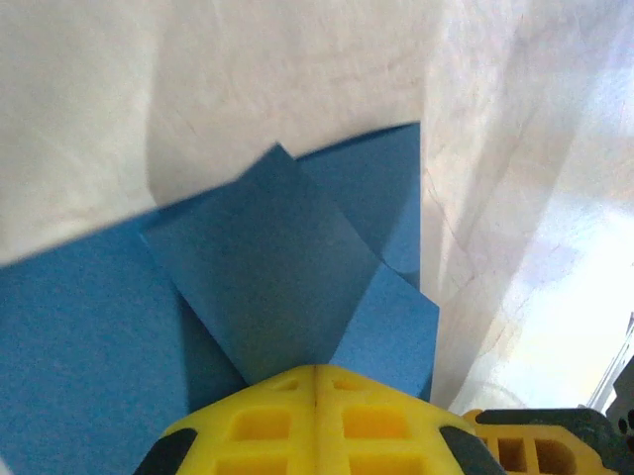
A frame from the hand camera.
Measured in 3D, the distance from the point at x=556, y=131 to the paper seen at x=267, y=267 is 156 mm.
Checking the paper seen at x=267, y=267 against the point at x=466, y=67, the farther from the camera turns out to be the point at x=466, y=67.
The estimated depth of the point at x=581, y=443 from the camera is 114 mm.
